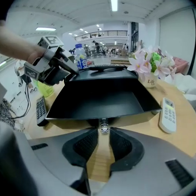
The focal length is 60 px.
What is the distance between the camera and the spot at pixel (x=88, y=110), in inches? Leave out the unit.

6

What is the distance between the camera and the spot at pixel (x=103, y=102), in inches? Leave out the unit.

7

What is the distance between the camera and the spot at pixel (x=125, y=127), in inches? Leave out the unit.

5

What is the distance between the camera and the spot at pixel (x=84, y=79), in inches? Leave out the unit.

7

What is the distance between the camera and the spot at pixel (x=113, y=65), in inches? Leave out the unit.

9

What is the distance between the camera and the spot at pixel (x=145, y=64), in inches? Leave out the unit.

6

